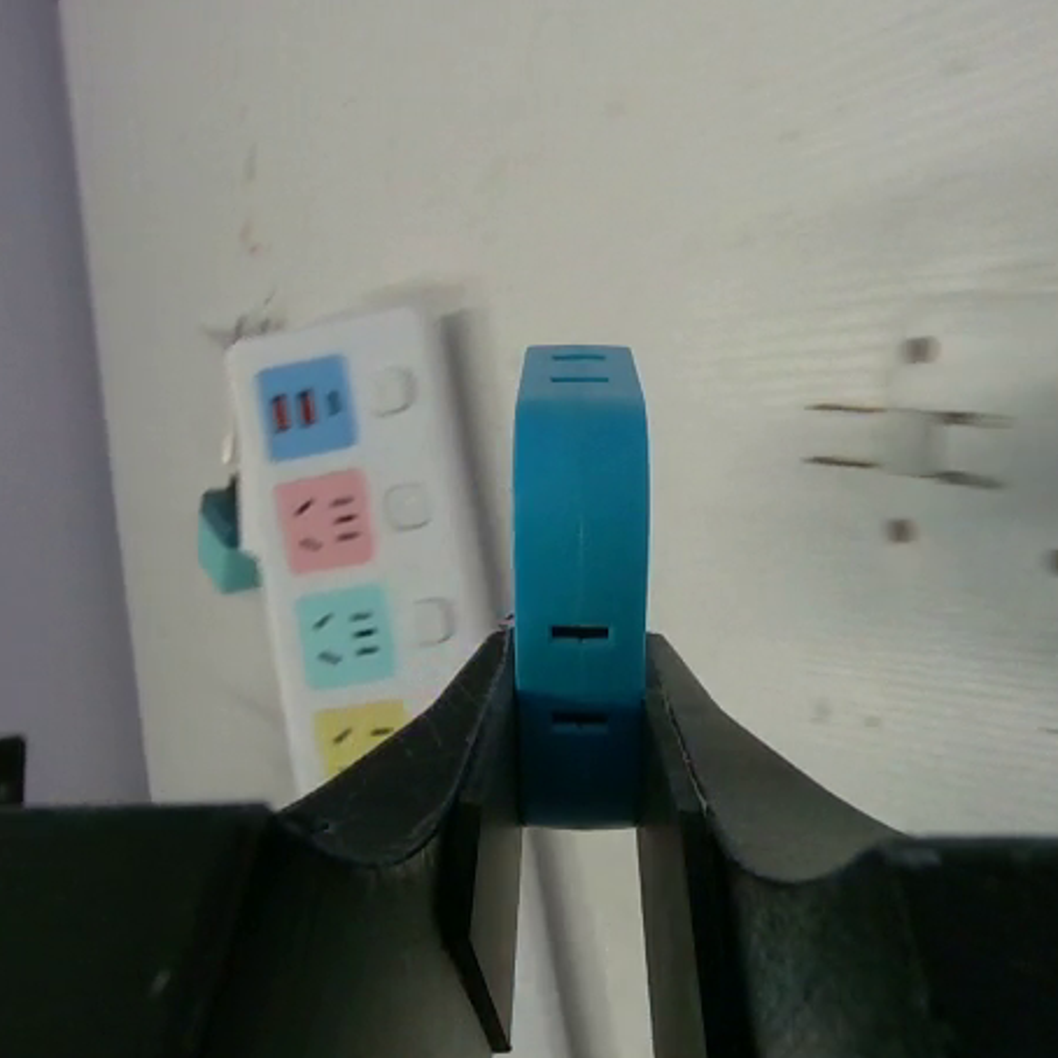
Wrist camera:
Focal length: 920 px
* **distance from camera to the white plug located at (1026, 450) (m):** 0.18
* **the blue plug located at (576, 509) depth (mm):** 111
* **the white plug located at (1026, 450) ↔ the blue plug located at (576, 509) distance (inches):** 5
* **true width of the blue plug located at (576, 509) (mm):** 16
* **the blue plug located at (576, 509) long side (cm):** 7
